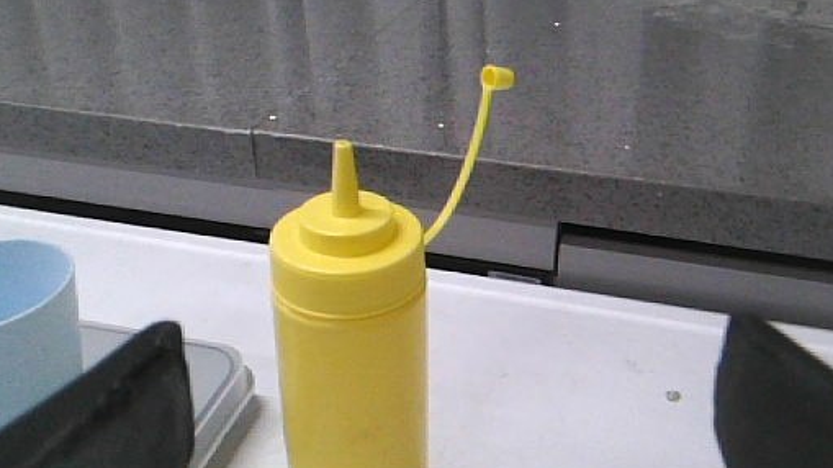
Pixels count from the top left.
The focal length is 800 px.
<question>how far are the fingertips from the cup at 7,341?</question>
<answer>0.296 m.</answer>
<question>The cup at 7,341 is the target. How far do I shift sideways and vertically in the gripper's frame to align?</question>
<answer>Left 0.190 m, down 0.120 m.</answer>
